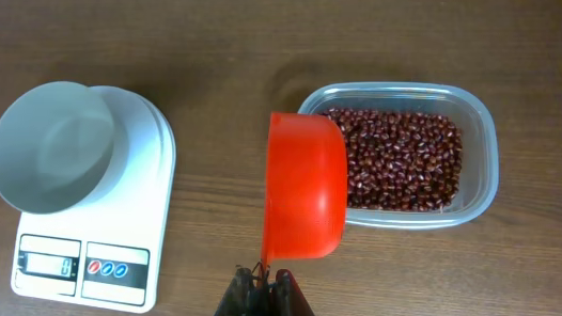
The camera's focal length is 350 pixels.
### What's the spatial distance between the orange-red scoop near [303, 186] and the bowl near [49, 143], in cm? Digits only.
34.7

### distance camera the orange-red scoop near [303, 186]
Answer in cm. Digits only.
9.4

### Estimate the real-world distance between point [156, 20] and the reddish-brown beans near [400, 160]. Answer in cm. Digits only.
32.4

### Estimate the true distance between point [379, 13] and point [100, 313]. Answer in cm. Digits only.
43.9

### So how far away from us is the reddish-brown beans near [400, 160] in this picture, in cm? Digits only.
30.4

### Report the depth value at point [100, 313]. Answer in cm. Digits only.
34.5

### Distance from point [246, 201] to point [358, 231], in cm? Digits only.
11.6

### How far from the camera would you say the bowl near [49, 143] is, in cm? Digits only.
34.3

